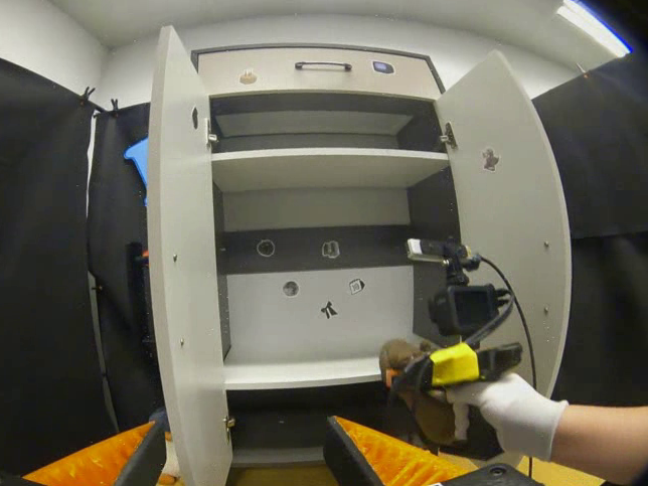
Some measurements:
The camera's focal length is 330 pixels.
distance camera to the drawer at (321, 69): 56.0 cm.
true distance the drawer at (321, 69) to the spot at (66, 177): 107.8 cm.
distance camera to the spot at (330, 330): 77.7 cm.
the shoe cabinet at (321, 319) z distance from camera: 77.5 cm.
